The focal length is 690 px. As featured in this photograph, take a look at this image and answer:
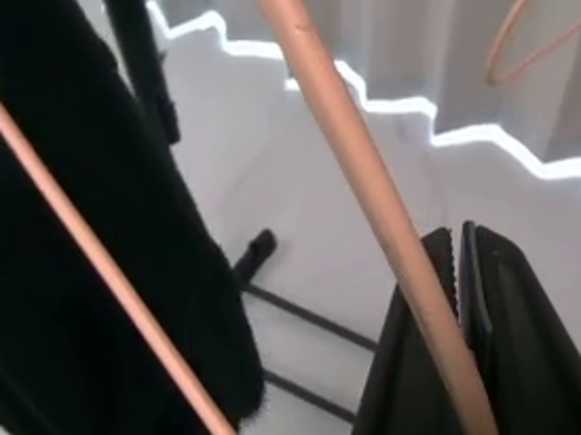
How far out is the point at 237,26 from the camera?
1730 mm

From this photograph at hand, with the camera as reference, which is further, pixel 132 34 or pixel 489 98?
pixel 489 98

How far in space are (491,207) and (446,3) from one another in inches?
17.04

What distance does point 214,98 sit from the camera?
166.2 cm

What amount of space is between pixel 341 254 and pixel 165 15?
792 mm

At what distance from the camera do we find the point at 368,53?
148.8 centimetres

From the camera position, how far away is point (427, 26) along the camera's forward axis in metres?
1.387

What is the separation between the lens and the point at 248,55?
1728mm

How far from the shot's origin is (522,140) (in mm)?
1466

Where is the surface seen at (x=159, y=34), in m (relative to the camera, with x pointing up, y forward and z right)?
(0.448, 1.787, -0.312)

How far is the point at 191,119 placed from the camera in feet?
5.343

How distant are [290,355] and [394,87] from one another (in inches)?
26.24

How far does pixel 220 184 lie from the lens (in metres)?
1.518

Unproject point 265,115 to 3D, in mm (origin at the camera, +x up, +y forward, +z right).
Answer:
(234, 1622, -51)

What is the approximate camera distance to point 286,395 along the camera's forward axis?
1.221 meters

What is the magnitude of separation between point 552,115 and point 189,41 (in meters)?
0.913

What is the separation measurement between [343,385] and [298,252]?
305 mm

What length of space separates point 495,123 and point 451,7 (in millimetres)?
337

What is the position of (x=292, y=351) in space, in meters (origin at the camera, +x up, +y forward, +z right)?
(-0.249, 1.275, 0.007)
